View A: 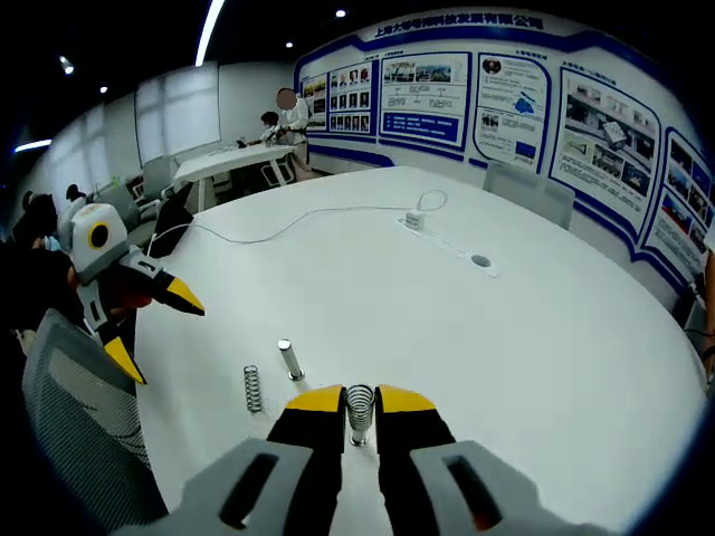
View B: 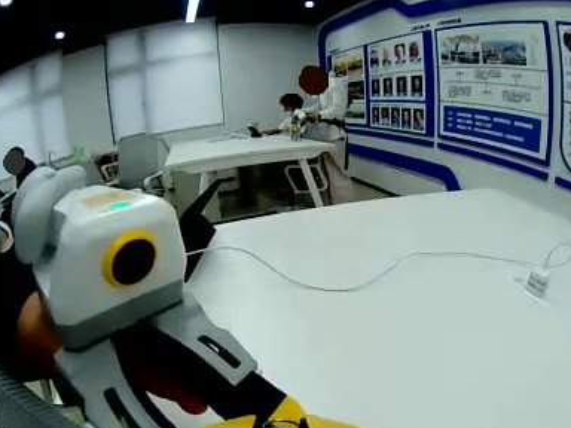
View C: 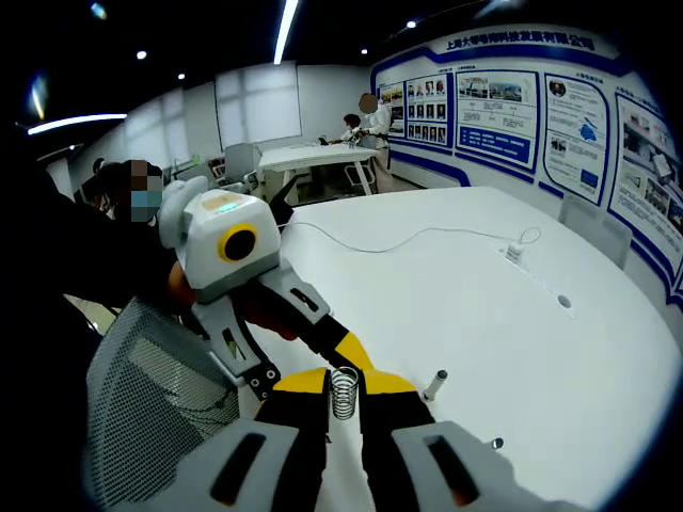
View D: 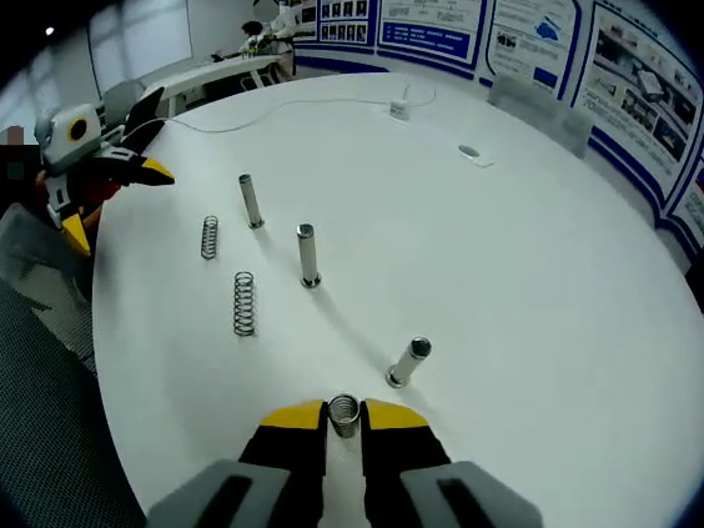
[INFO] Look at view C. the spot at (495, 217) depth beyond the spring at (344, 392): 52.1 centimetres
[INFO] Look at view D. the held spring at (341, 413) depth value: 11.2 centimetres
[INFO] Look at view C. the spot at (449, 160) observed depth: 259.3 centimetres
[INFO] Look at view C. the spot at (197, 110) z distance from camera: 280.2 centimetres
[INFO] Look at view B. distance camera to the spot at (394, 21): 278.9 centimetres
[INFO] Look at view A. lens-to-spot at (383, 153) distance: 270.2 centimetres
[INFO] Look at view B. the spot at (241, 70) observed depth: 419.7 centimetres
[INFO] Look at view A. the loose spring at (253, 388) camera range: 20.7 centimetres
